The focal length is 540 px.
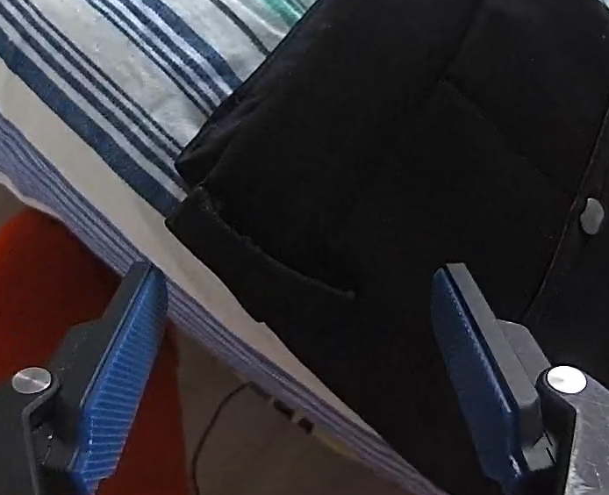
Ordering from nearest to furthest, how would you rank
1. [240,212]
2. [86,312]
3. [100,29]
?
[240,212] → [100,29] → [86,312]

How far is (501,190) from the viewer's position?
14.2cm

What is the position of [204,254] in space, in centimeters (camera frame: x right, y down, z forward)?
(-2.2, 0.2, 11.7)

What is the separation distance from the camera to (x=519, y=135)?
0.468 feet

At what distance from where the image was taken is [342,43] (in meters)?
0.12

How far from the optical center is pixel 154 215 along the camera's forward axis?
0.474ft

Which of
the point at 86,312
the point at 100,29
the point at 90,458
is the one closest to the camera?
the point at 90,458

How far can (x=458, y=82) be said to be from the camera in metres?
0.14

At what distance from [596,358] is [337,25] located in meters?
0.14

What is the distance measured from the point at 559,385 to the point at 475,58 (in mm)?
96

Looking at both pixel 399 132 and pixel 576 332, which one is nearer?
pixel 399 132

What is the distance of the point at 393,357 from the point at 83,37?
124mm

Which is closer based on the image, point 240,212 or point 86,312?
point 240,212

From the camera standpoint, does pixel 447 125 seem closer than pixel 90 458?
No

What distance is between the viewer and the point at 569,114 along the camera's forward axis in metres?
0.15

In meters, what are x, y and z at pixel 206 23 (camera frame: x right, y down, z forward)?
(-0.030, -0.067, 0.151)

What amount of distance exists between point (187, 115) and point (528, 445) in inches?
4.61

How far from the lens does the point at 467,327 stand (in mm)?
95

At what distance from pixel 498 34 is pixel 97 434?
14.1 centimetres

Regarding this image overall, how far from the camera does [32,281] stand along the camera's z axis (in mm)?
257

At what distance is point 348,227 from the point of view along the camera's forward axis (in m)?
0.13

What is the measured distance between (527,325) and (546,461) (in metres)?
0.09

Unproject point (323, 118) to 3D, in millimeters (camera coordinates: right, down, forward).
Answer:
(4, -30, 124)
